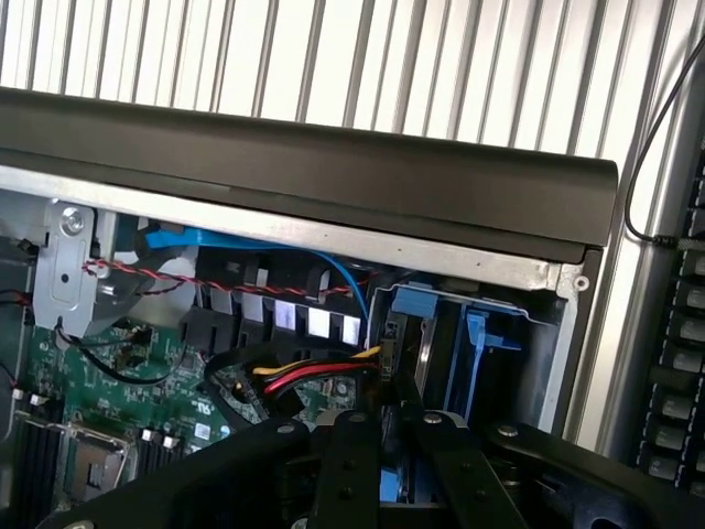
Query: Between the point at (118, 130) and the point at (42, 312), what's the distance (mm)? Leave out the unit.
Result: 173
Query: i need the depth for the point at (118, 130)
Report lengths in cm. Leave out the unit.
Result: 18.5
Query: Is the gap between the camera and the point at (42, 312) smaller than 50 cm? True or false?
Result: True.
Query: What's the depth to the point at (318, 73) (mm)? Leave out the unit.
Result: 346
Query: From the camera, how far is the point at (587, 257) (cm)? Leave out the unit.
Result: 14.1
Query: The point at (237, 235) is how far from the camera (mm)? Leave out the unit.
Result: 175
